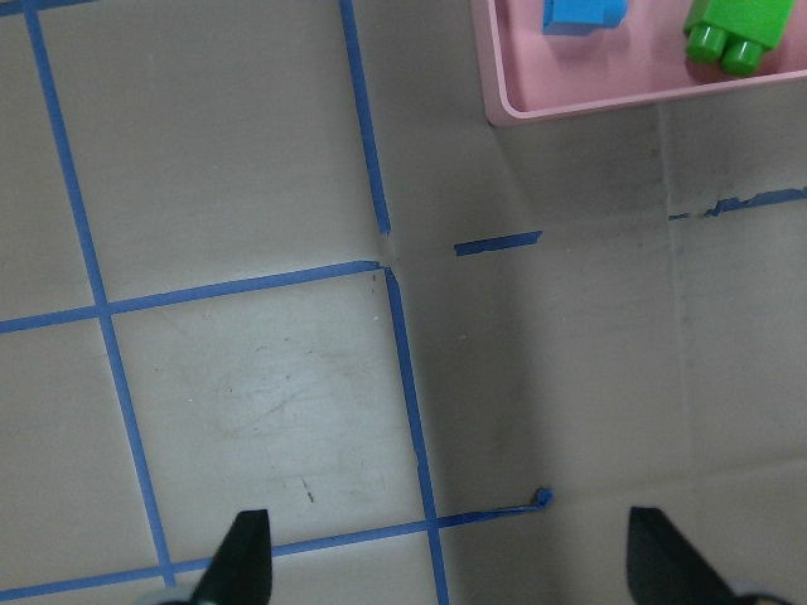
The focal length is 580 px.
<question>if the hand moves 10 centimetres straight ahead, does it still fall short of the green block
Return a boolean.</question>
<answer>true</answer>
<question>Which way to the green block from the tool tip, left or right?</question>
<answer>right</answer>
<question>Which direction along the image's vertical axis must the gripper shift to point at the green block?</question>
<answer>up</answer>
